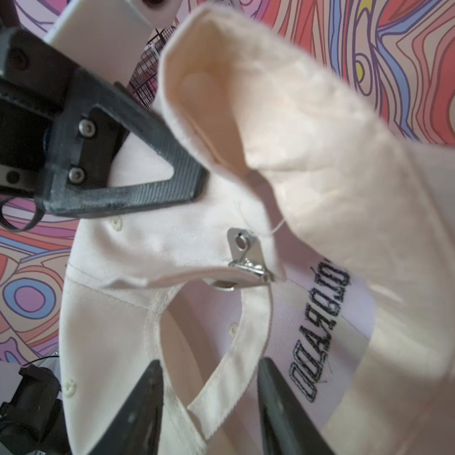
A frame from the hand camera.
Operator: In gripper coordinates, how is the cap located at [353, 166] offset from the fingertips (inches)? Leave out the unit. Count right and up and forward as positive.
Robot: (1.2, 2.9, -0.3)
Operator: How far is the silver buckle located at [245, 258] from where the picture was taken (inches)? Leave out the unit.
Robot: 4.1
Operator: If you want to line up with the silver buckle located at [245, 258], is it a left or a right move?
Robot: right
